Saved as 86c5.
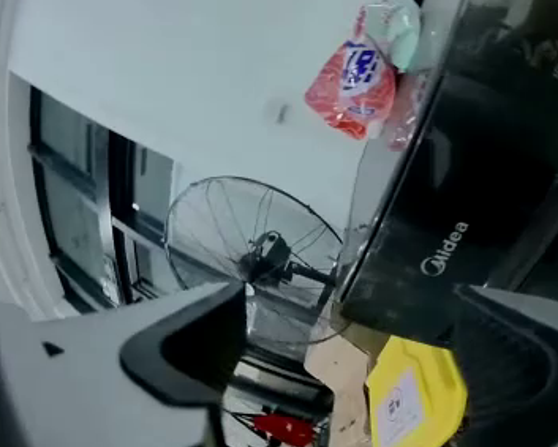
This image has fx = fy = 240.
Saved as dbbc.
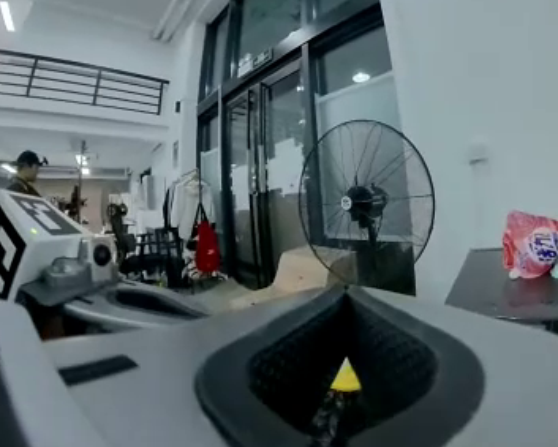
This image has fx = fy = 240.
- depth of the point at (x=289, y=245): 246.3 cm.
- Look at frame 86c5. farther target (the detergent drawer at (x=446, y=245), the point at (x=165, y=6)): The point at (x=165, y=6).
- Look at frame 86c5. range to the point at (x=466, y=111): 10.2 cm.
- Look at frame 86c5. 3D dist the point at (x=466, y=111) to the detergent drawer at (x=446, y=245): 9.4 cm.
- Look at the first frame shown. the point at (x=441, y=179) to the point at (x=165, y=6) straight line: 140.5 cm.
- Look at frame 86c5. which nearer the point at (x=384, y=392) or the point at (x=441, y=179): The point at (x=441, y=179).
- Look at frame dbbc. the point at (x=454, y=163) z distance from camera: 91.2 cm.
